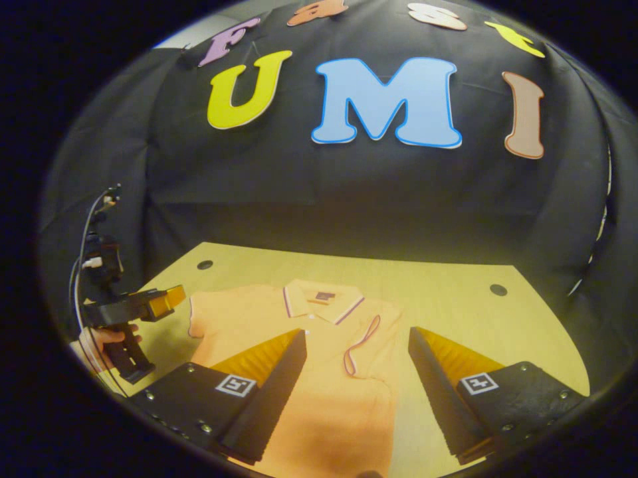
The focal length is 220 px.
* **the shirt at (329, 372) camera range:** 10.5 inches
* **estimated depth of point (375, 230):** 21.4 inches
* **point (219, 317) depth value:** 15.3 inches
* **estimated depth of point (422, 164):** 16.5 inches
